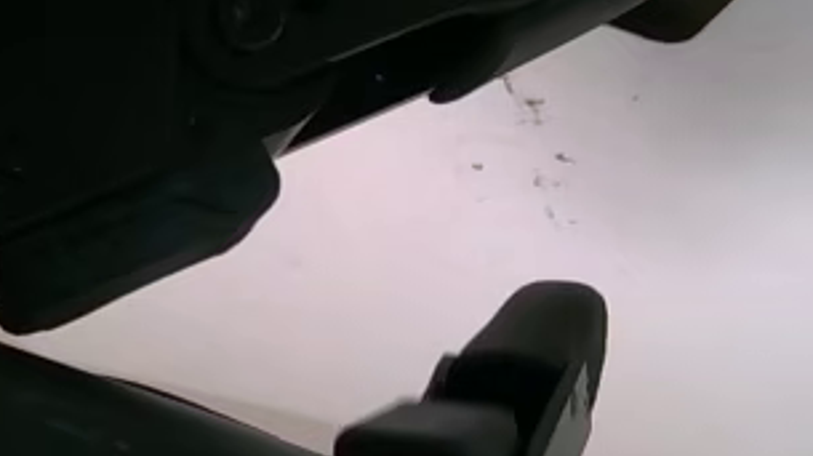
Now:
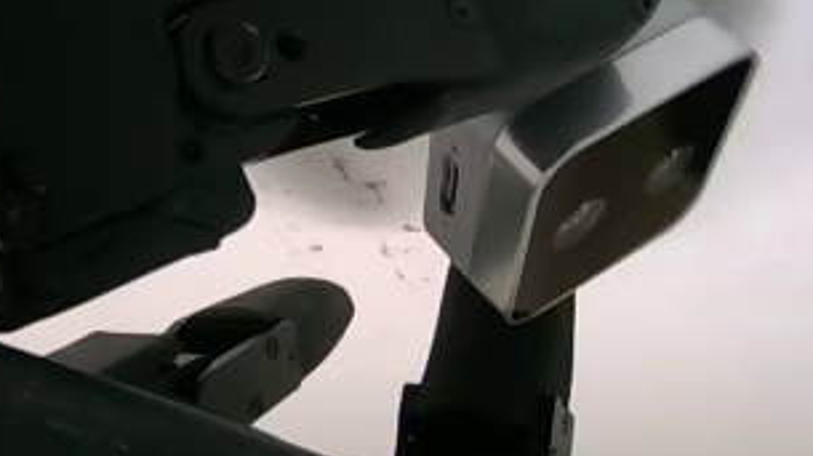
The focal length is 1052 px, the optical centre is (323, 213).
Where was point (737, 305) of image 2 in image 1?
out of view
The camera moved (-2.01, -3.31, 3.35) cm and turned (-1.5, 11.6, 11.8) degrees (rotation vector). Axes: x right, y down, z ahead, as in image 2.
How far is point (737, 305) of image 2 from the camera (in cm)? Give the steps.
Match in image 1: out of view, so can't triangulate
Estimated depth ~ 31.0 cm
